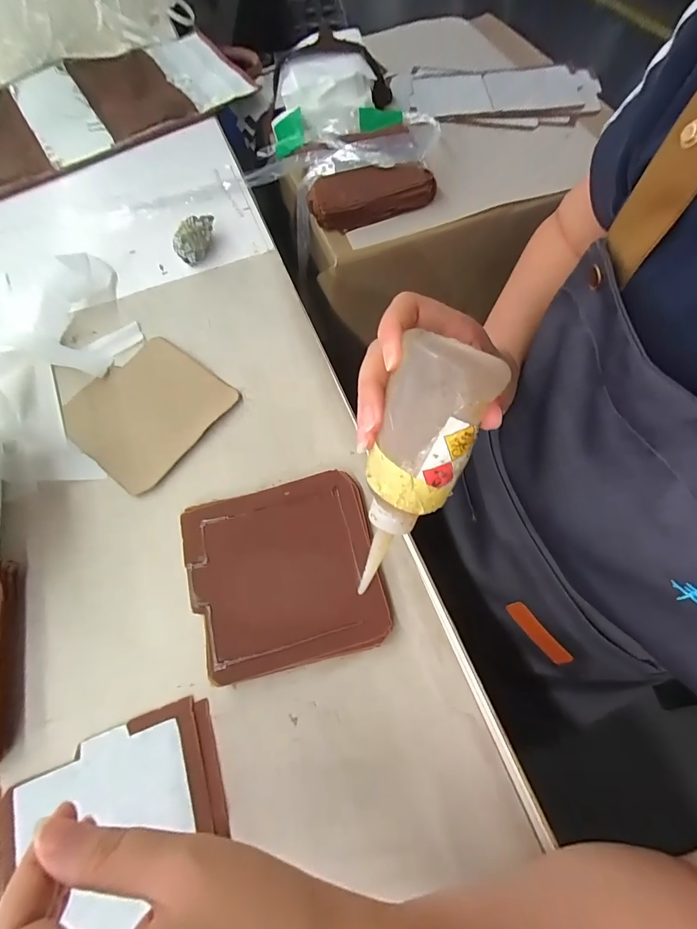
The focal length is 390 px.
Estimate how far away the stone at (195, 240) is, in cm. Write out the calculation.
Endpoints: (193, 215), (193, 266)
True size ≈ 5.6 cm
Apparent size = 266 − 215 = 51 px
Depth = focal length × true size / apparent size = 390 × 5.6 / 51 = 42.8 cm
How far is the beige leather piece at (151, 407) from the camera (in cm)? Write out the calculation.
Endpoints: (197, 360), (98, 464)
True size ≈ 13.3 cm
Apparent size = √((197 − 98)² + (464 − 360)²) = 144 px
Depth = focal length × true size / apparent size = 390 × 13.3 / 144 = 36.0 cm
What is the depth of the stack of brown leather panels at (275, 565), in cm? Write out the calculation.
Endpoints: (189, 593), (370, 545)
True size ≈ 13.9 cm
Apparent size = √((370 − 189)² + (593 − 545)²) = 187 px
Depth = focal length × true size / apparent size = 390 × 13.9 / 187 = 29.0 cm
